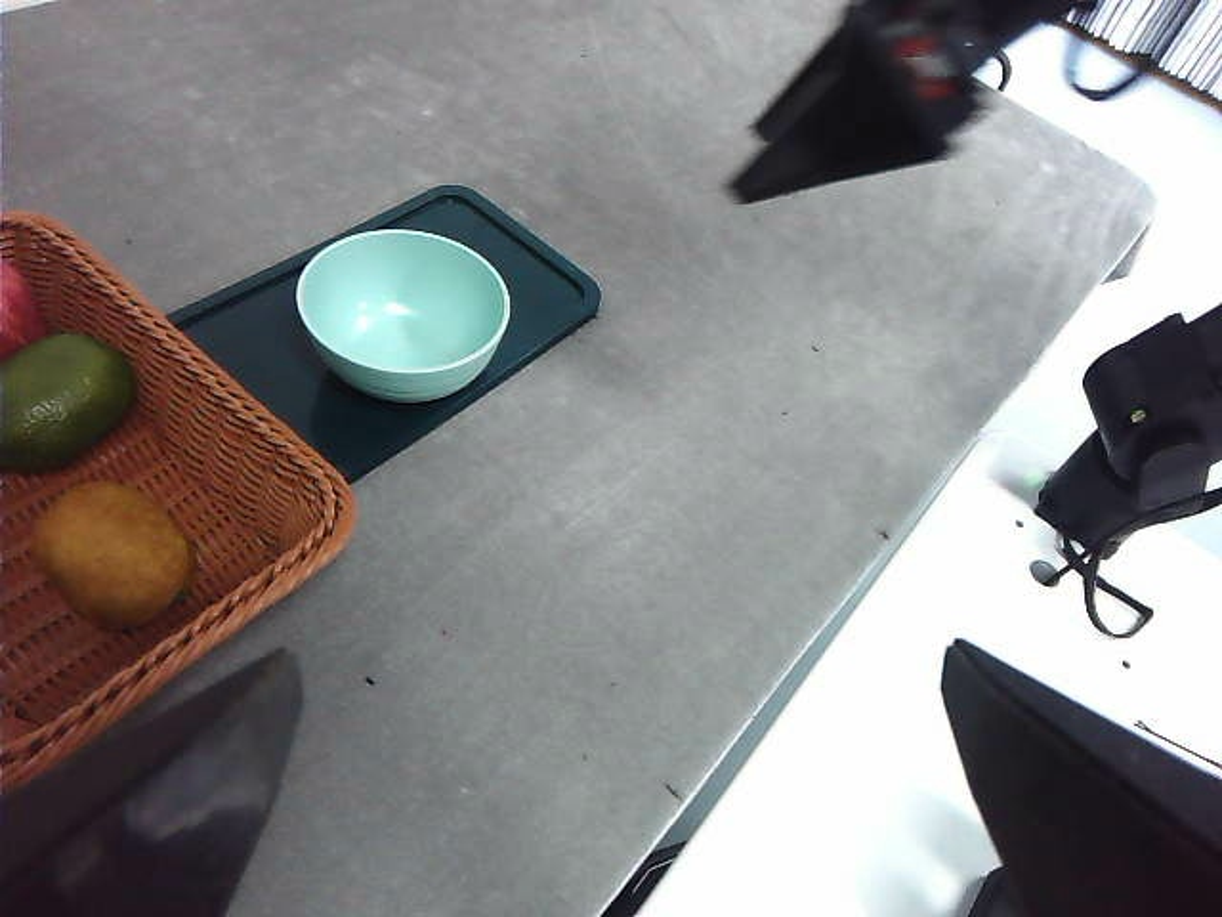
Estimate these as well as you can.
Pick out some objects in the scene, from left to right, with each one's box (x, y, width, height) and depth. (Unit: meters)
- brown wicker basket: [0, 212, 355, 577], 0.445 m
- green avocado: [0, 332, 136, 140], 0.426 m
- red fruit: [0, 260, 48, 99], 0.440 m
- brown round fruit: [32, 481, 163, 148], 0.385 m
- dark green tray: [172, 185, 429, 296], 0.548 m
- mint green bowl: [296, 229, 214, 174], 0.569 m

